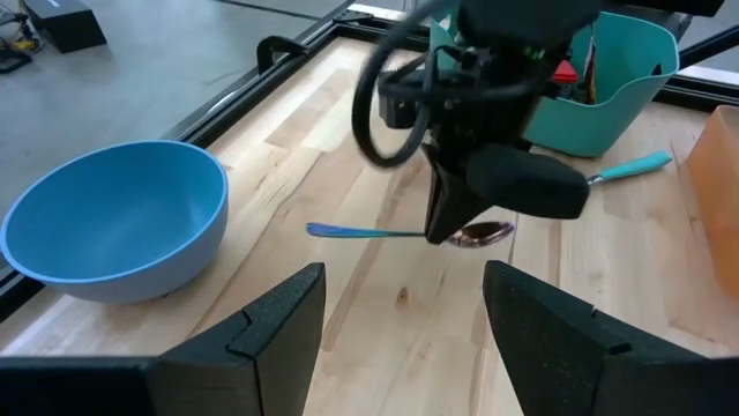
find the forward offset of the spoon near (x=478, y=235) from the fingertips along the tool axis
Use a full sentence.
In the gripper's forward direction, the gap from the tips to the spoon near (x=478, y=235) measures 0.220 m.
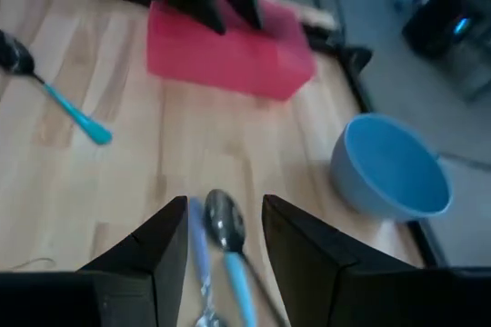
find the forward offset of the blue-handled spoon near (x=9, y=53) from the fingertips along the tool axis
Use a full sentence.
In the gripper's forward direction, the gap from the tips to the blue-handled spoon near (x=9, y=53) measures 0.272 m.
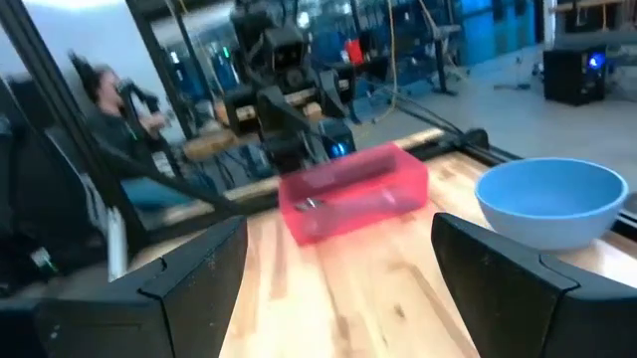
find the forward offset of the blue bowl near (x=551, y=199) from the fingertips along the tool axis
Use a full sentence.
In the gripper's forward direction, the gap from the tips to the blue bowl measures 0.299 m.
